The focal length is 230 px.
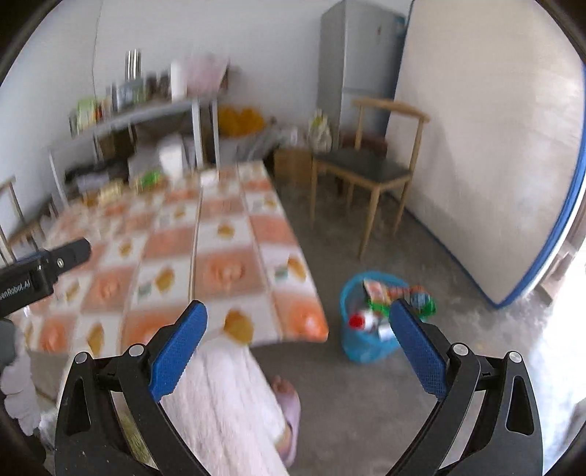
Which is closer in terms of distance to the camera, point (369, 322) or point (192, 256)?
point (192, 256)

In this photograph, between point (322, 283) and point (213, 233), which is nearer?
point (213, 233)

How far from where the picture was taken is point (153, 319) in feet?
0.701

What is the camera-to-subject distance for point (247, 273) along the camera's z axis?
290 millimetres

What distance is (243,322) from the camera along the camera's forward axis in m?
0.229

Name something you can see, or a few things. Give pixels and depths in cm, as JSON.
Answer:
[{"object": "wooden chair", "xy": [370, 172], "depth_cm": 84.2}, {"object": "table", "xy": [220, 256], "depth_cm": 31.2}, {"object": "green packet", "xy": [421, 304], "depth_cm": 52.2}, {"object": "grey fridge", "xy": [352, 59], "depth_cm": 124.3}, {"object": "blue basket", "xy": [363, 348], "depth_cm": 54.5}, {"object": "red cap", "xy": [357, 322], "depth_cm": 49.7}]

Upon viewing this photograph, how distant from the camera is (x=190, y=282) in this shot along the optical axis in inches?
10.57

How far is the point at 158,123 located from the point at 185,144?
60.4 cm

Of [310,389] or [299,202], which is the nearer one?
[310,389]

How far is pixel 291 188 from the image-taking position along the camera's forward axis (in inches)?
61.91

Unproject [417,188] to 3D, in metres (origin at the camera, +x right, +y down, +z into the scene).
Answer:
(0.757, -0.339, 1.286)

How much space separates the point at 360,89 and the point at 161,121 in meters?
1.715

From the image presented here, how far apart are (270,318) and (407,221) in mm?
1318

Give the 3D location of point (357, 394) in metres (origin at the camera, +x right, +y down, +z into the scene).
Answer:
(0.172, 0.459, 0.546)

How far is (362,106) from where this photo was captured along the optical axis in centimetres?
98.2

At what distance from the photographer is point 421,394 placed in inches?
20.44

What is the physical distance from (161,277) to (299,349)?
1.758 ft

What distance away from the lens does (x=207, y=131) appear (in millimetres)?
1477
